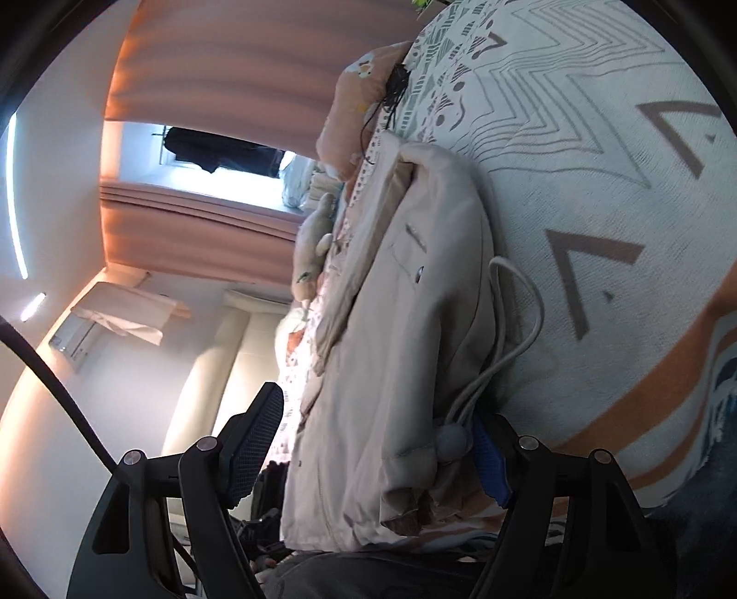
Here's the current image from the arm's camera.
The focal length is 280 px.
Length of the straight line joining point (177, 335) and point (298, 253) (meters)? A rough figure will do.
~1.2 meters

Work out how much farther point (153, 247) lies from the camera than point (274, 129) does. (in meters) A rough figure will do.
Looks like 0.4 meters.

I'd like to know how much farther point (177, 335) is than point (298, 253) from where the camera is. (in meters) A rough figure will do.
Something like 0.3 meters.

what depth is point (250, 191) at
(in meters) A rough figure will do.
It's roughly 1.9 meters from the lens.

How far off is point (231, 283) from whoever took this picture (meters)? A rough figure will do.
It's roughly 2.2 meters from the lens.

